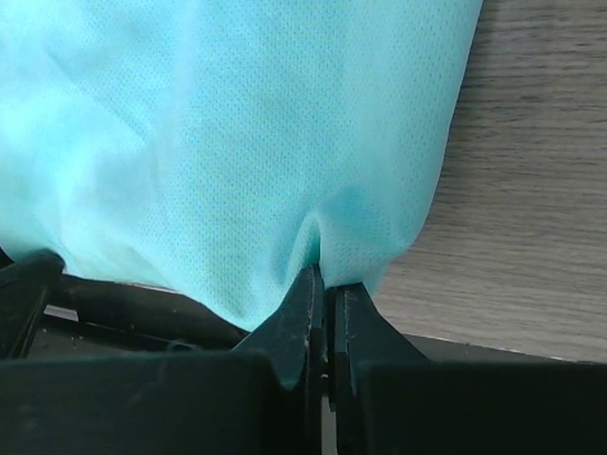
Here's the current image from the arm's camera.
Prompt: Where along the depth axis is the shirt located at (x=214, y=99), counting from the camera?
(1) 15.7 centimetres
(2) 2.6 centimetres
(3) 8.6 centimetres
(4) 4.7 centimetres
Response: 1

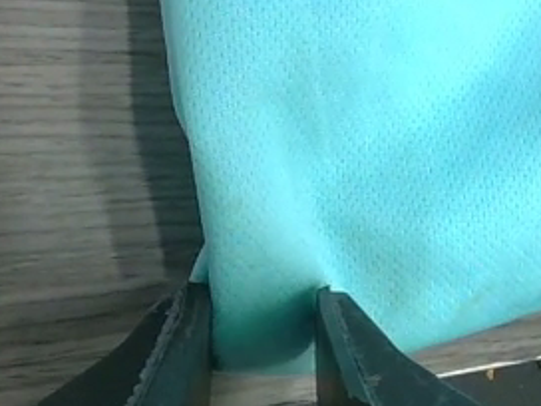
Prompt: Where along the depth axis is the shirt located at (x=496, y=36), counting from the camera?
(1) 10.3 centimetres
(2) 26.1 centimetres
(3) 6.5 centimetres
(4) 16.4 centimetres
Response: 4

